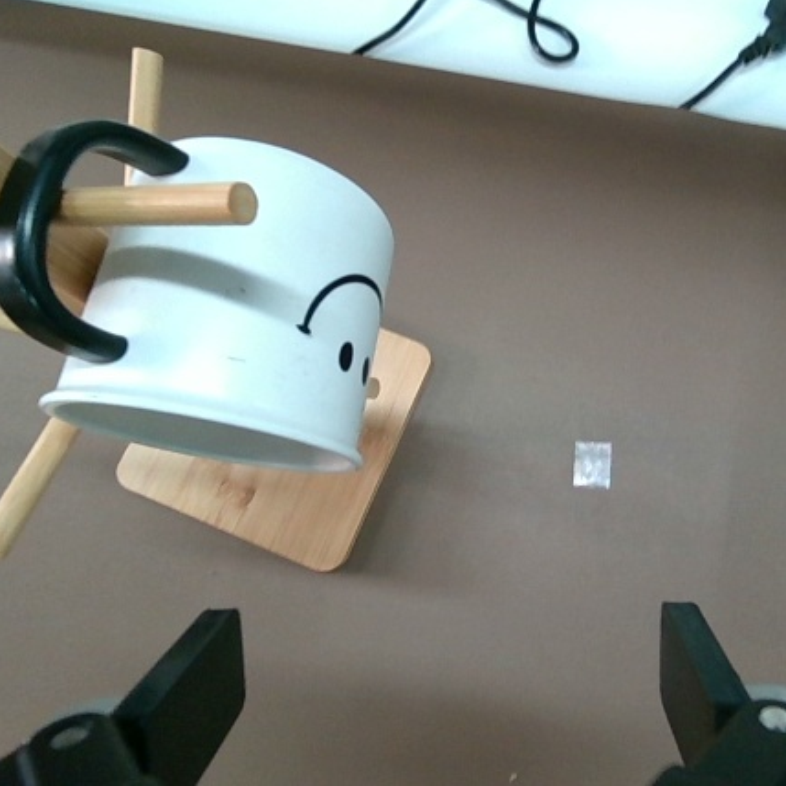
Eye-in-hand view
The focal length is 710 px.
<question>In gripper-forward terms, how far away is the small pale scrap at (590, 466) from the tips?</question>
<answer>Ignoring sideways offset, the small pale scrap at (590, 466) is ahead of the fingertips along the tool axis by 12.1 in.</answer>
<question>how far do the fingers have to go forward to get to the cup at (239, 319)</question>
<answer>The remaining forward travel before the fingers are even with the cup at (239, 319) is 1.4 in.</answer>
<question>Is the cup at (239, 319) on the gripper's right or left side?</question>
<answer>To center on the cup at (239, 319), the arm must translate left.</answer>
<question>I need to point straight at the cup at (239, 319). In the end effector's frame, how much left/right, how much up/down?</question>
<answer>To center the cup at (239, 319) on the tool axis, the gripper moves 2.4 in to the left and 2.7 in up.</answer>
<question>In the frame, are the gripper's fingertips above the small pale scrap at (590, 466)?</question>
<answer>No.</answer>
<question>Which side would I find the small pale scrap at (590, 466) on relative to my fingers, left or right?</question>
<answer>Aligning the TCP with the small pale scrap at (590, 466) requires a shift to the right.</answer>
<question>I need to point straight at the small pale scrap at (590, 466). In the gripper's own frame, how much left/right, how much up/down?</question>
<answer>To center the small pale scrap at (590, 466) on the tool axis, the gripper moves 2.7 in to the right and 1.6 in down.</answer>
